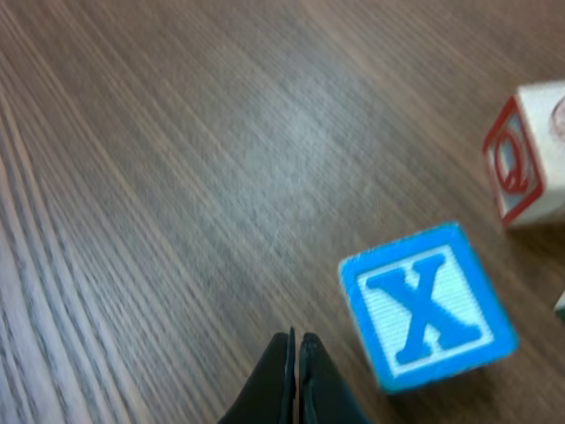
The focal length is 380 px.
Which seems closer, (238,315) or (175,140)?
(238,315)

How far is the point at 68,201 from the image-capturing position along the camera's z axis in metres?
0.145

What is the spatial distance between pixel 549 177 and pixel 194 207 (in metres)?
0.105

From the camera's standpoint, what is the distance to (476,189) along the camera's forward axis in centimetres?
11.9

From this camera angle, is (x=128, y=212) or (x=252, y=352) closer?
(x=252, y=352)

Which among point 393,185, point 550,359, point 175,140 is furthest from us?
point 175,140

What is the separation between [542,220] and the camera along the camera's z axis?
10.6 centimetres

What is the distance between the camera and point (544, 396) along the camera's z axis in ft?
0.317

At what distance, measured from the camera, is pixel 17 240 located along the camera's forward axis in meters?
0.143

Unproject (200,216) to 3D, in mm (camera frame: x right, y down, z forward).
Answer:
(-28, 1, 133)

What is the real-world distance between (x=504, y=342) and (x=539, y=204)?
3.9 centimetres

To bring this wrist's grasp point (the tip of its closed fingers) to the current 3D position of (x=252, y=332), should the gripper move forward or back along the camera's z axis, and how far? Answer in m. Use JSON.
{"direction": "forward", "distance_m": 0.021}

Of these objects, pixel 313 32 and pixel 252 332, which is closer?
pixel 252 332

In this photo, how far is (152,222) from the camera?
136 mm

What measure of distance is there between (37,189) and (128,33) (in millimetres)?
78

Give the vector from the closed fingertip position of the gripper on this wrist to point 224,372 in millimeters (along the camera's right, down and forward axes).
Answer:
(-20, 13, 19)

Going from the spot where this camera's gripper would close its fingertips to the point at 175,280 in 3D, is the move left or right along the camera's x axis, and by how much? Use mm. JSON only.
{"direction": "left", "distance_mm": 38}

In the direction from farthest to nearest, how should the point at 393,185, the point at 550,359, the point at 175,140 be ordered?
the point at 175,140 → the point at 393,185 → the point at 550,359

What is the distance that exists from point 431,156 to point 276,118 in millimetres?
57

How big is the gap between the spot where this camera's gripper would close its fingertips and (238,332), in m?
0.028

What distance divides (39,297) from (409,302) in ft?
0.403

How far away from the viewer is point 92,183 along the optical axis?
0.146 meters

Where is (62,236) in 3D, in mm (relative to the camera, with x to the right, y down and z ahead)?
(-79, 9, 140)

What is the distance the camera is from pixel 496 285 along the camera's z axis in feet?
0.354

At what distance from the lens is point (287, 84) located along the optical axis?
14.6cm

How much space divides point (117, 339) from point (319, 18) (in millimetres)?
141

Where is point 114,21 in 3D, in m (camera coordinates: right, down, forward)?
(-0.076, -0.087, 0.176)
